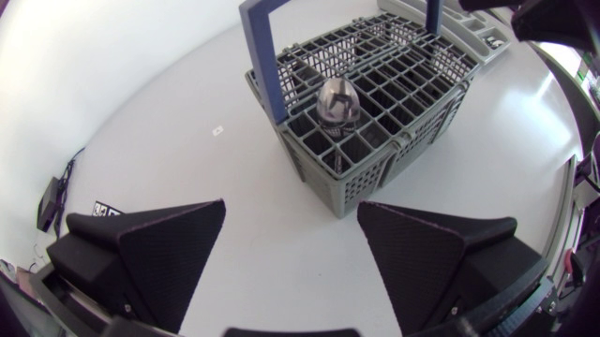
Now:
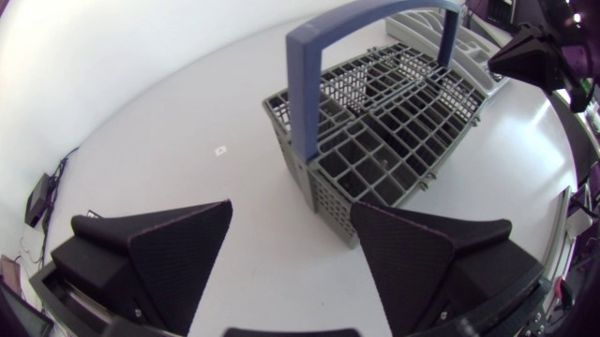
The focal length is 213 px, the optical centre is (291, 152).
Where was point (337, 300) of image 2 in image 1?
[333, 271]
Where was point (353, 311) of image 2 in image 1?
[350, 282]
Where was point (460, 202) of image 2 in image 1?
[458, 169]
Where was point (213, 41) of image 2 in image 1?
[206, 30]
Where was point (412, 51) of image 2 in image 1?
[399, 20]
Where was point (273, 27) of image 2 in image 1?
hidden
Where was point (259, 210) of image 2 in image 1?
[255, 184]
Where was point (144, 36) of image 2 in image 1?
[139, 33]
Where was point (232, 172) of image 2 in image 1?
[229, 151]
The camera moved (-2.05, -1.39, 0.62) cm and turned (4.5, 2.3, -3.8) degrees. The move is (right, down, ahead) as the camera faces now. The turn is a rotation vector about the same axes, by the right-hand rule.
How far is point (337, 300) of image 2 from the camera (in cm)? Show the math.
In image 1: (333, 271)
Lens distortion: too large to triangulate
Depth by eye ≈ 18.3 cm
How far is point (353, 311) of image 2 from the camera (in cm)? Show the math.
In image 1: (350, 282)
Lens distortion: too large to triangulate
Depth by eye ≈ 17.3 cm
